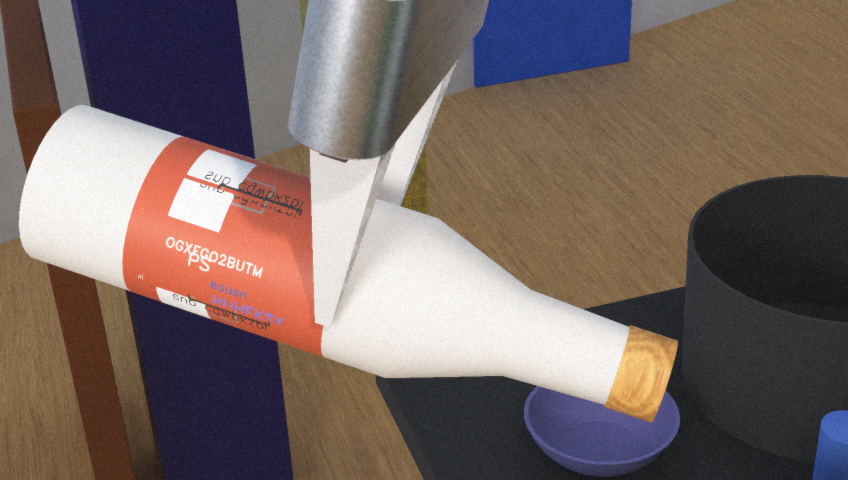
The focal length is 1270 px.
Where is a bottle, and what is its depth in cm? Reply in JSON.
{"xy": [262, 275], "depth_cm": 43.1}
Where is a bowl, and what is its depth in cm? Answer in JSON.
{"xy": [597, 433], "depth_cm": 87.8}
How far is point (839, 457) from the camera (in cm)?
75.5
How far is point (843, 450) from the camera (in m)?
0.751
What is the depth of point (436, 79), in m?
0.401
